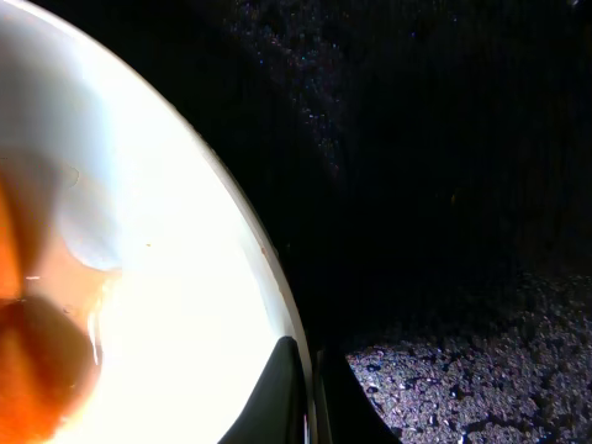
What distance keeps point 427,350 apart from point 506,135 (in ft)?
0.17

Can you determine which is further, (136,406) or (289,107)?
(136,406)

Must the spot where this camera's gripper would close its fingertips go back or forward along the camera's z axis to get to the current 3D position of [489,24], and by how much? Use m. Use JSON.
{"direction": "back", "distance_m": 0.020}

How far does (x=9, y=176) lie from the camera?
0.11 meters

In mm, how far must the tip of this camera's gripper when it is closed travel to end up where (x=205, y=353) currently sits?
26

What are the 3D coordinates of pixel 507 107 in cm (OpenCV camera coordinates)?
(4.1, -2.2, 7.8)

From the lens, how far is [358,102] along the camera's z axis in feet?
0.28

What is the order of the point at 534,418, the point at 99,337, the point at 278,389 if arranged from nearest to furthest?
the point at 278,389 < the point at 534,418 < the point at 99,337

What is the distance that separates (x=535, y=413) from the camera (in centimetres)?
9.2

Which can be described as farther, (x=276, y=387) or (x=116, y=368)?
(x=116, y=368)

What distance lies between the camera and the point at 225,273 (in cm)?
9.8

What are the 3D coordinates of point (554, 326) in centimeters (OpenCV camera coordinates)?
(5.6, 2.3, 8.6)

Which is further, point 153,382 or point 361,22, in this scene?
point 153,382

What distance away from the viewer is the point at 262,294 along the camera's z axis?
3.80 inches

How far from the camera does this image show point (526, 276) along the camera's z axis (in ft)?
0.28

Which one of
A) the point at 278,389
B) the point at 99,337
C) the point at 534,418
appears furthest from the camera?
the point at 99,337

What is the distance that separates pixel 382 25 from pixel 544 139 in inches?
1.54

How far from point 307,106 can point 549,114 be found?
0.05 metres

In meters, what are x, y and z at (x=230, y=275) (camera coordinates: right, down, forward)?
(-0.016, 0.013, 0.098)

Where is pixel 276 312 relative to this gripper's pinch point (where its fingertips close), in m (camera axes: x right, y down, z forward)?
(-0.004, -0.013, 0.002)

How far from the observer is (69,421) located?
11.8 centimetres

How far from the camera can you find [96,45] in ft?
0.30

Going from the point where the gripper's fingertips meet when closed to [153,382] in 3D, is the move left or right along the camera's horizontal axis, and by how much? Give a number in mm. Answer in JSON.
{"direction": "left", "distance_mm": 40}

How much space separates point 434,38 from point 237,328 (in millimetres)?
79

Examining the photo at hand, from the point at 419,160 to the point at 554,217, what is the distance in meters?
0.03

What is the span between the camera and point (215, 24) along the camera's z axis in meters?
0.09
